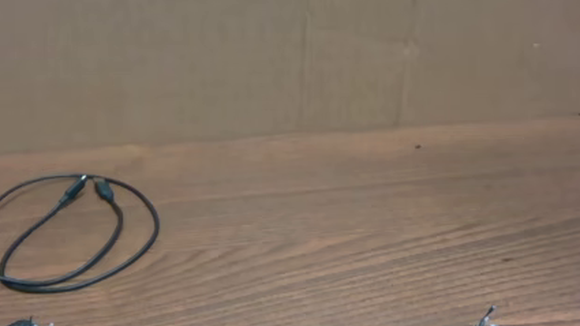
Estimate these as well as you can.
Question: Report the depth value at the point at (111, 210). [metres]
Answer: Depth: 0.451m.

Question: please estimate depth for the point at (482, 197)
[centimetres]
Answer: The camera is 49.0cm from the point at (482, 197).

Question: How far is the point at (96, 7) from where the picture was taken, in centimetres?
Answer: I'd estimate 52.8cm.

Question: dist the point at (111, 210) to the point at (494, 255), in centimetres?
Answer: My estimate is 37.4cm.

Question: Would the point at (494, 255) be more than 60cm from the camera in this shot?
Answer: no

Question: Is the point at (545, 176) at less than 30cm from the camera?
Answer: no

